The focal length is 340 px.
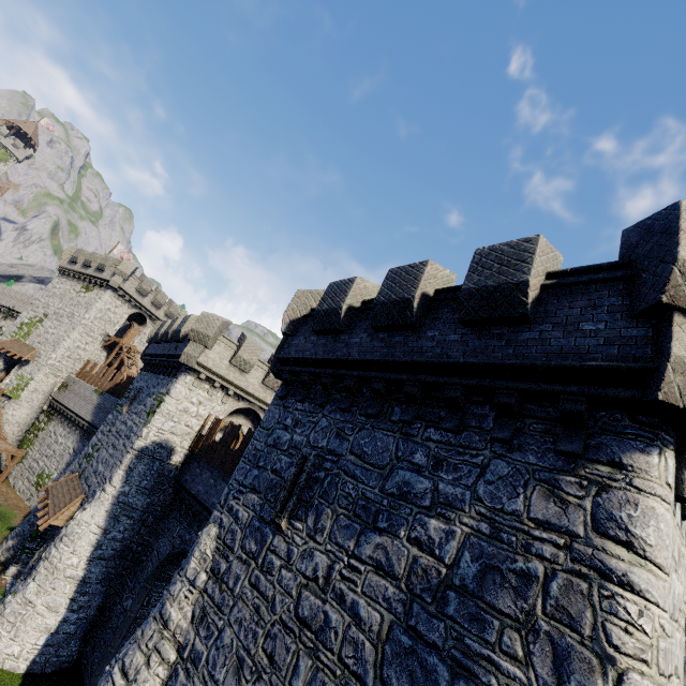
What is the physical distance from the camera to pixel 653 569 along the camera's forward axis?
409cm

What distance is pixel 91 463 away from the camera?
68.6 feet

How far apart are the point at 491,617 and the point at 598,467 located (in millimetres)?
2548

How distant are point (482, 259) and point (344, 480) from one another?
5646mm

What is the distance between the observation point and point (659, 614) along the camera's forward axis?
397cm

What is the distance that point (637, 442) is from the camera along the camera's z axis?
475 cm

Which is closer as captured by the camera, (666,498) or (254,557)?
(666,498)

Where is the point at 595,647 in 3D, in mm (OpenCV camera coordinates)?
(2898, 3501, 3938)

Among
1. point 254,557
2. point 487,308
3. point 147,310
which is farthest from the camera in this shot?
point 147,310

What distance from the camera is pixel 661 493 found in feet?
14.6

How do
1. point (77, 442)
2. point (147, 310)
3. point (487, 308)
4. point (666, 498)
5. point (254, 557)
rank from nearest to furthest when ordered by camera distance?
1. point (666, 498)
2. point (487, 308)
3. point (254, 557)
4. point (77, 442)
5. point (147, 310)

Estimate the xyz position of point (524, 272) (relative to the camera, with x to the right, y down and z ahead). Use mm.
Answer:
(3350, -1294, 6324)

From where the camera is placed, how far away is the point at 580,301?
5.88 metres

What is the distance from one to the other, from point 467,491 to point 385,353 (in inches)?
142

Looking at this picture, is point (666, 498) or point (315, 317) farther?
point (315, 317)

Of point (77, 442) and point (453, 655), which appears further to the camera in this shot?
point (77, 442)

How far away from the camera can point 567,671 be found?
397 cm

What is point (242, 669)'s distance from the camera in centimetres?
666

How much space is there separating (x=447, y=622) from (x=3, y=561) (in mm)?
27658

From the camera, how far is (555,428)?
5.48 meters

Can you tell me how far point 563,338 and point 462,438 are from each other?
2.46m

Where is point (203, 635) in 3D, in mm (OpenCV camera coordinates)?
(-3172, 6623, 7777)

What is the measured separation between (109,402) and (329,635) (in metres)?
30.7
